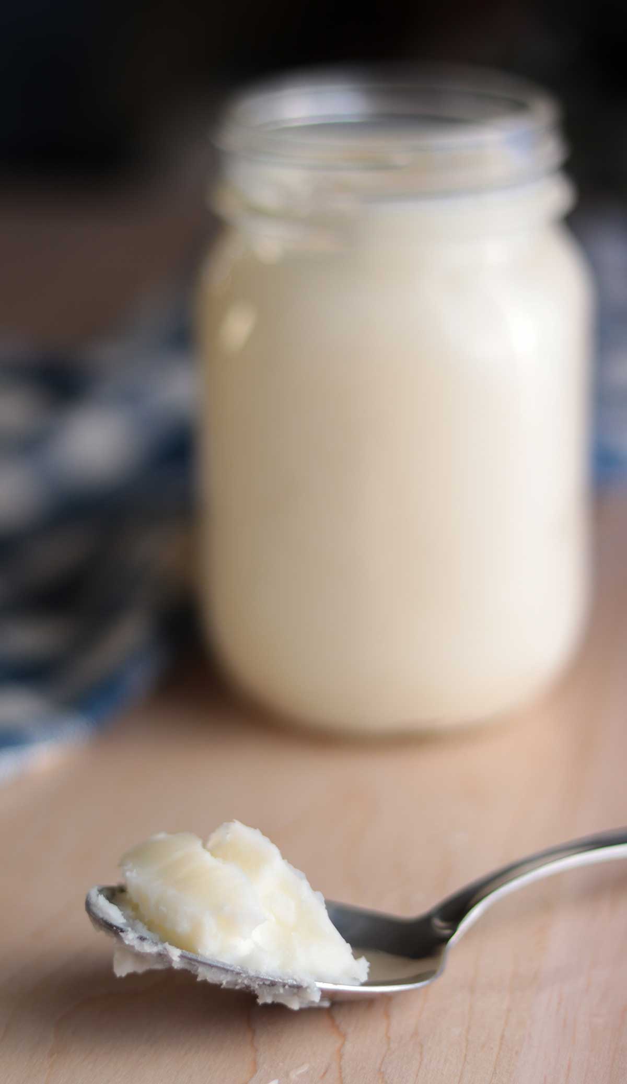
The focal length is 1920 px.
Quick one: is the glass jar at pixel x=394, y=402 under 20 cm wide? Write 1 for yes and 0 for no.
1
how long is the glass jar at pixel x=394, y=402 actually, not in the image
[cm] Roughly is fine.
13 cm
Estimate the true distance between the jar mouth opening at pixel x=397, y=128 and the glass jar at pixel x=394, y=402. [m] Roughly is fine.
0.07 m
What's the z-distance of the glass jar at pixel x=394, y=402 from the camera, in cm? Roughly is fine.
38 cm
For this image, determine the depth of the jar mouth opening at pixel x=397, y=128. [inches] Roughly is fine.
16 in
